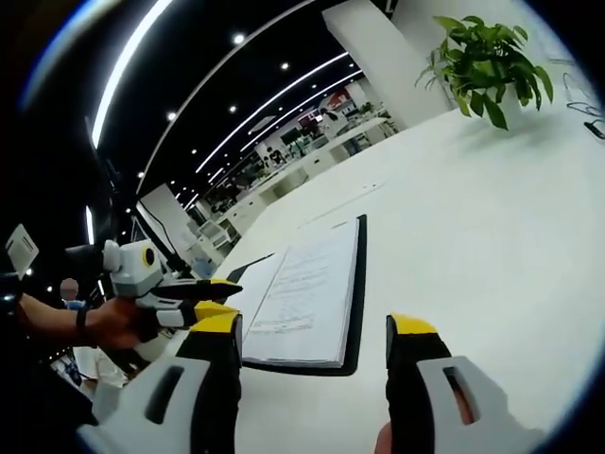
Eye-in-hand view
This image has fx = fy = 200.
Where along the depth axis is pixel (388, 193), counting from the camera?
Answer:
43.0 cm.
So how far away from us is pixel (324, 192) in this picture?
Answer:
74.8 cm.
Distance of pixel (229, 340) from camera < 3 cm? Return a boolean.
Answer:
False
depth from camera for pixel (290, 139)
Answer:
523.9 cm.
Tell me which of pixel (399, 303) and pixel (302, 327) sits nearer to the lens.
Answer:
Pixel (399, 303).
